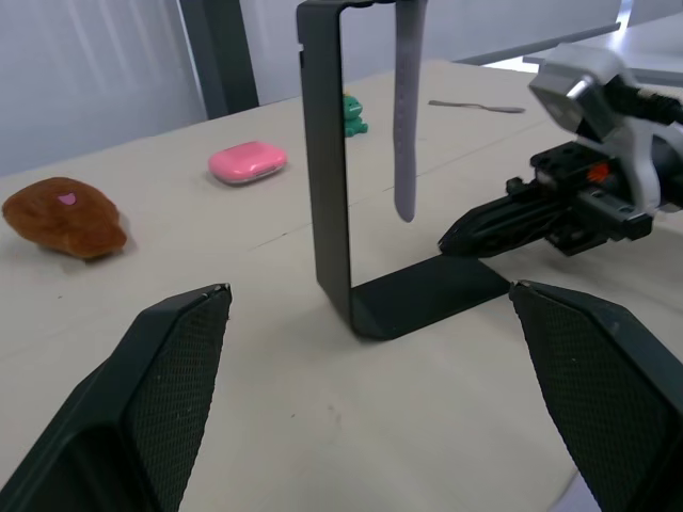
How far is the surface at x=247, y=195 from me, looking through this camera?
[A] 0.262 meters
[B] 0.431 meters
B
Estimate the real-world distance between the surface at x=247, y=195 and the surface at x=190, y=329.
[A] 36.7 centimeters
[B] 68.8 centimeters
A
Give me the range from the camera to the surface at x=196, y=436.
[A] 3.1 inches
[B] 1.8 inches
A
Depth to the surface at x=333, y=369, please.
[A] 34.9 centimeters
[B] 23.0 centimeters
B
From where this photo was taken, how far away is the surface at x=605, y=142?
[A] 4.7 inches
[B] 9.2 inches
B
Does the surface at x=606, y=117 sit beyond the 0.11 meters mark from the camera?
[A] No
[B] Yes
B
